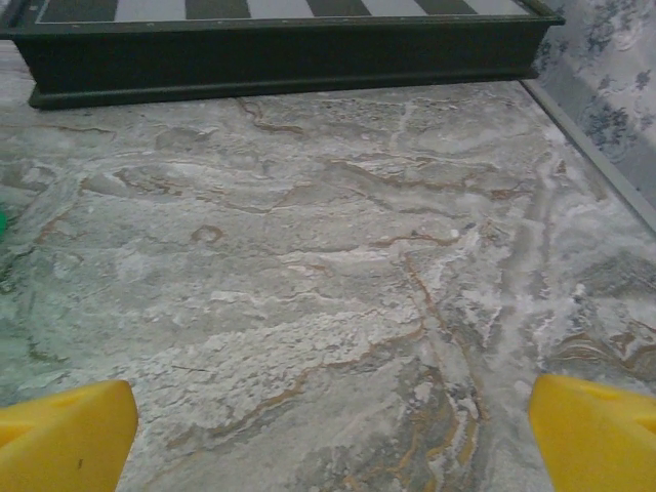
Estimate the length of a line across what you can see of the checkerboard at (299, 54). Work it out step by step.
Actual size ≈ 33.8 cm
Opposite edges: (21, 54), (535, 54)
Size in the image = 535 − 21 = 514 px
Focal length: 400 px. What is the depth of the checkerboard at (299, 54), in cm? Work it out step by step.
Distance = focal length × actual size ÷ size in the image = 400 × 33.8 ÷ 514 = 26.3 cm
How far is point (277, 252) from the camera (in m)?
0.190
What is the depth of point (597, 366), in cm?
16.5
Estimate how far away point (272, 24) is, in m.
0.244
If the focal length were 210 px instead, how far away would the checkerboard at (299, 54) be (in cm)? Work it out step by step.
Distance = focal length × actual size ÷ size in the image = 210 × 33.8 ÷ 514 = 13.8 cm
